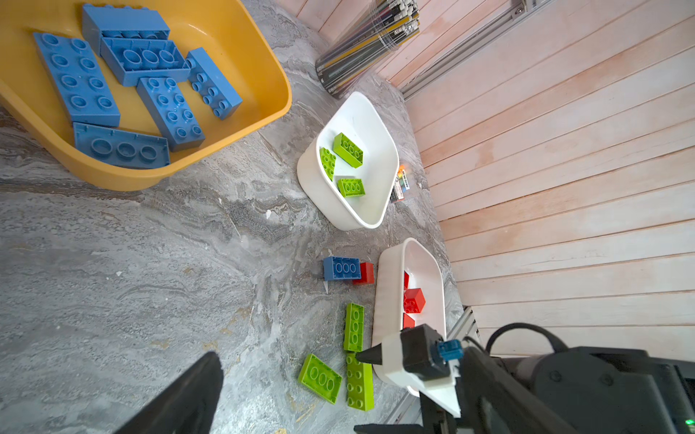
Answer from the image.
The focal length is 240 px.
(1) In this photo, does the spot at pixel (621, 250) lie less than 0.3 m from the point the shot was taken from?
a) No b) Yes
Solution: a
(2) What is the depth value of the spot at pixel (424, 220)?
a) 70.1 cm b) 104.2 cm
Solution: a
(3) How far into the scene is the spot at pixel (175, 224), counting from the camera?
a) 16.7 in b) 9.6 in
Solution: b
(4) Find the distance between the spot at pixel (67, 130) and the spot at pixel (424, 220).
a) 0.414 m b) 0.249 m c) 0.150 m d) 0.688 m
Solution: d
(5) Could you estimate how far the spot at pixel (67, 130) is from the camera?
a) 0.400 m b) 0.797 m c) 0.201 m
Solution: c
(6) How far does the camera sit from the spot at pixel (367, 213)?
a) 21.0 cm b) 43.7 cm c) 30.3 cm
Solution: b
